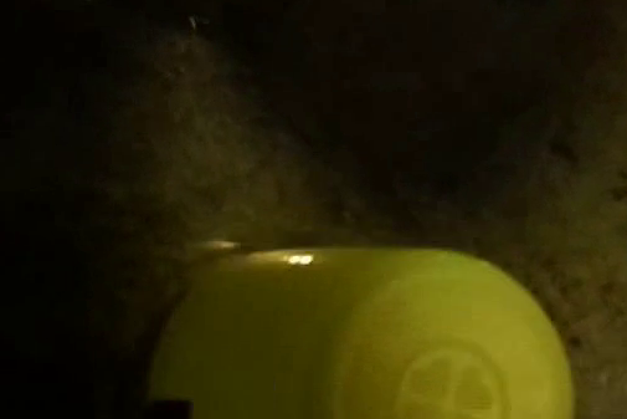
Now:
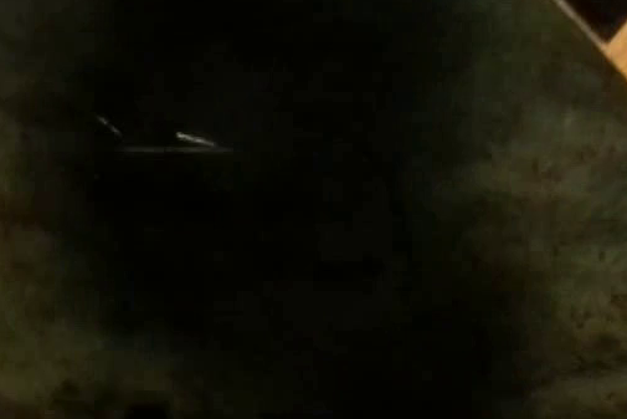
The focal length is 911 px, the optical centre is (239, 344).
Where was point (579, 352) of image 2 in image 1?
out of view
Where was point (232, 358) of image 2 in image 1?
[324, 25]
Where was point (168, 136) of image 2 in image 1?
out of view
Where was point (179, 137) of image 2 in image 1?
out of view
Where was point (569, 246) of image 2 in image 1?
out of view
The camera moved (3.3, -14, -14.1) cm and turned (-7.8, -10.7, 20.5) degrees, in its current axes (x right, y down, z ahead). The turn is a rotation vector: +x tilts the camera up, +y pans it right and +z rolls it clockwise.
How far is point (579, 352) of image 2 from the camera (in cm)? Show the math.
Match in image 1: out of view, so can't triangulate
Depth ≈ 39.2 cm
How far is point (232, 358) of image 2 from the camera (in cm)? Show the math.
Match in image 1: (324, 25)
Lens distortion: small
Without the rotation = (324, 25) rotated by (7.8, 10.7, -20.5) degrees = (355, -172)
Shift in y = -172 - 358 = -530 px
Pixels from centre = -172 - 344 = -516 px
Depth = (focal length · move down - pixels from centre · move ahead) / shift = (911 · (-14) - (-516) · (-14.1)) / (-530) = (-12754 - 7275.6) / (-530) = -20029.6 / (-530) = 37.8 cm
